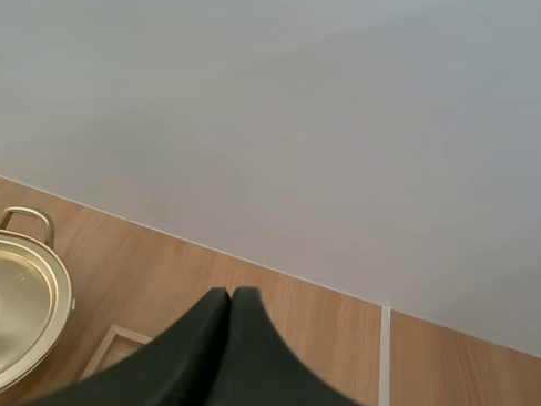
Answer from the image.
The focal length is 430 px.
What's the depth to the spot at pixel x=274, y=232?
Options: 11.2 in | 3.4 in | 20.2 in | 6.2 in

20.2 in

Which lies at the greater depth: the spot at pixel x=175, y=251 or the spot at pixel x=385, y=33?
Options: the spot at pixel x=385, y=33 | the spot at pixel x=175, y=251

the spot at pixel x=175, y=251

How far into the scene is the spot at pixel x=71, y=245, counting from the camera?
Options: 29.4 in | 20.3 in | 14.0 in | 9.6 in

20.3 in

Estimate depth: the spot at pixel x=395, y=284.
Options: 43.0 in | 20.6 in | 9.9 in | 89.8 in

20.6 in

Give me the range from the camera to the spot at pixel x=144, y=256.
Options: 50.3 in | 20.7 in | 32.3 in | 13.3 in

20.7 in

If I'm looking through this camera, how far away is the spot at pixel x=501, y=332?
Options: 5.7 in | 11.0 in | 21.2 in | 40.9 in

21.2 in

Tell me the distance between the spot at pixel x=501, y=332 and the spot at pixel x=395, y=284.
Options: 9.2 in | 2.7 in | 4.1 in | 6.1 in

6.1 in

